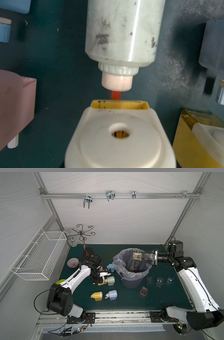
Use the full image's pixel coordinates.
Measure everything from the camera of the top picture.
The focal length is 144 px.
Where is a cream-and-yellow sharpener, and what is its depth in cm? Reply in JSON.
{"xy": [120, 157], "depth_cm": 6.0}
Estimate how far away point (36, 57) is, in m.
0.18
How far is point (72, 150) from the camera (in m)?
0.06
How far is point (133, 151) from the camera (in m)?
0.06
